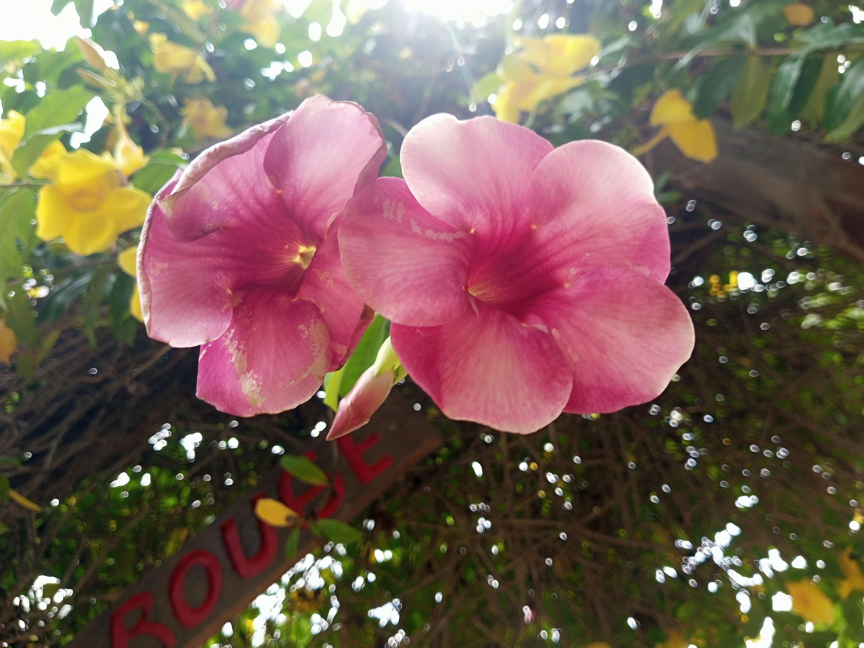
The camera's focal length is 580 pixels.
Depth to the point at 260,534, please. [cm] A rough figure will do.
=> 42
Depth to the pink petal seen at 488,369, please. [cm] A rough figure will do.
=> 15
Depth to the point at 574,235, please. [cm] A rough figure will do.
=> 16
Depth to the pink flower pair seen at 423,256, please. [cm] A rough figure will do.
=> 15
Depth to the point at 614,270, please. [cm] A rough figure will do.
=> 16
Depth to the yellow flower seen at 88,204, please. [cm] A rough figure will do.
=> 30
